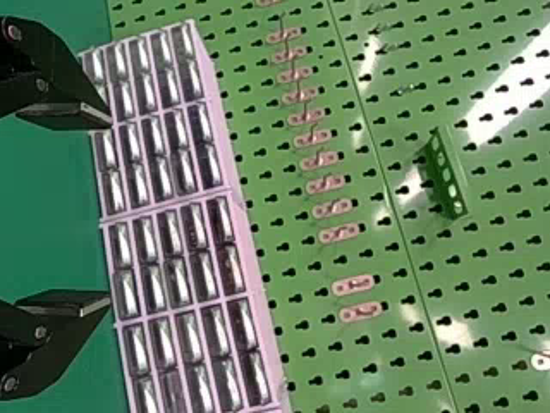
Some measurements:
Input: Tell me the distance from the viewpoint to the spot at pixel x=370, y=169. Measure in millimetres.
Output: 733
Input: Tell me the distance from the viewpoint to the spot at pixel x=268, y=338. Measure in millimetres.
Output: 614
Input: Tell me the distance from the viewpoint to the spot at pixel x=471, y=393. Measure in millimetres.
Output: 634
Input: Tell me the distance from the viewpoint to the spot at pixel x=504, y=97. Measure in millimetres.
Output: 736
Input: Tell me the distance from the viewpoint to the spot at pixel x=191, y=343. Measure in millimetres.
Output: 548
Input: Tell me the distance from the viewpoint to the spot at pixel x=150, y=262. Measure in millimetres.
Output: 579
